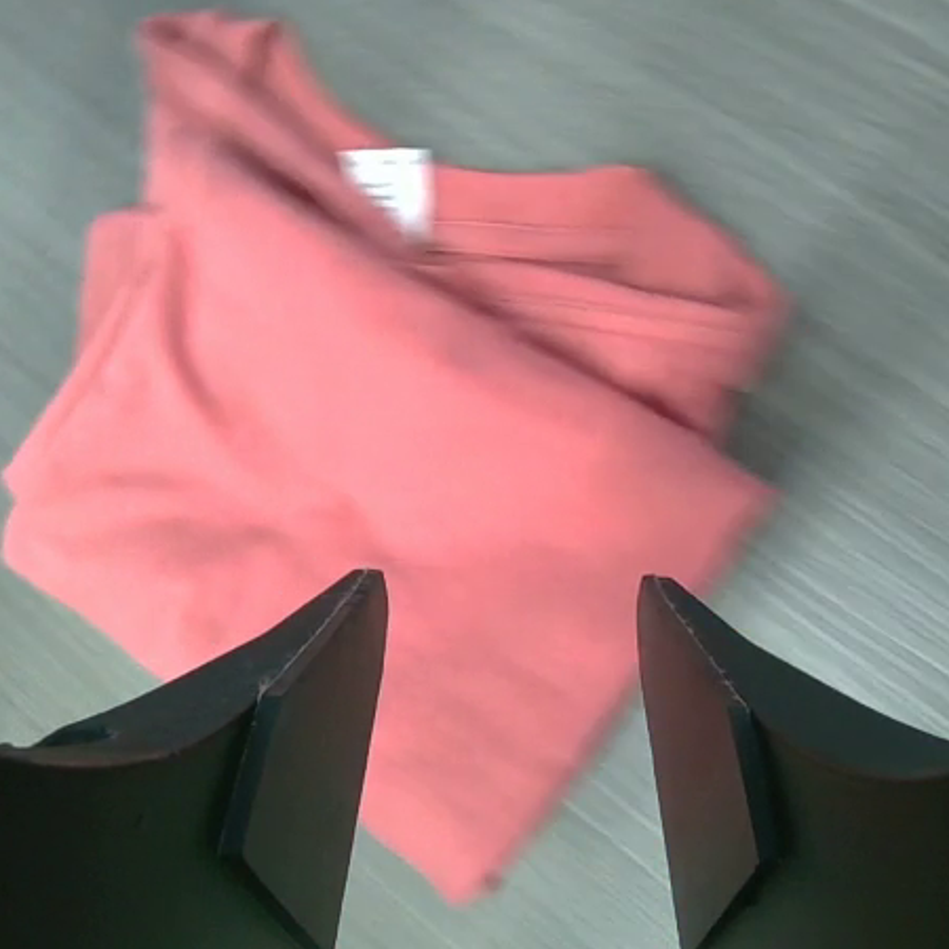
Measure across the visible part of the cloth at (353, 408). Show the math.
Real size ~ 21.3 cm
Edge pixels: (161, 676), (521, 176)
Size in the image = sqrt((521 - 161)**2 + (676 - 176)**2) = 616 px
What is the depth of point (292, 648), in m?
0.10
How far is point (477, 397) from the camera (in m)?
0.24
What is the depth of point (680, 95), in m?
0.25
